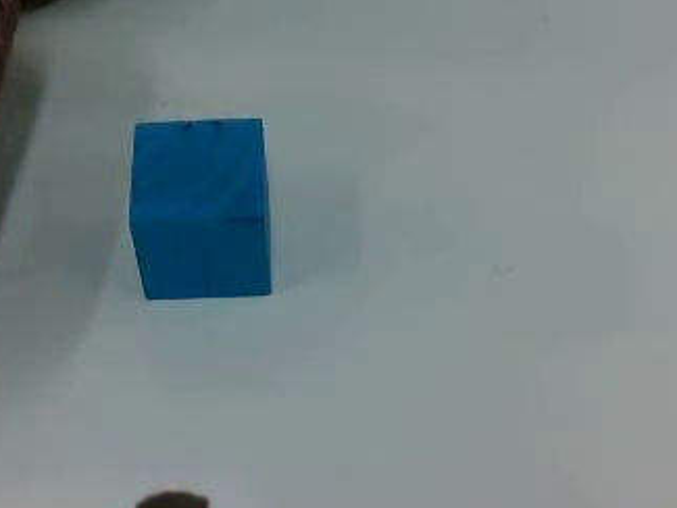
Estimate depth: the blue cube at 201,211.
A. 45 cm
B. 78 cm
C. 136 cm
A.
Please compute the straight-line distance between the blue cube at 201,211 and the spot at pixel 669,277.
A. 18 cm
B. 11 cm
A.
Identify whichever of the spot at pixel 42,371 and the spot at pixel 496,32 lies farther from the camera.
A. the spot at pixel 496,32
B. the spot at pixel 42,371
A.
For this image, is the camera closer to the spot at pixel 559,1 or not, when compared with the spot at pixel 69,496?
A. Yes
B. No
B.
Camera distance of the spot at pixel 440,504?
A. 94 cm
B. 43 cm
B.
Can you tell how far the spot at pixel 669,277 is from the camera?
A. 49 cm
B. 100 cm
A.
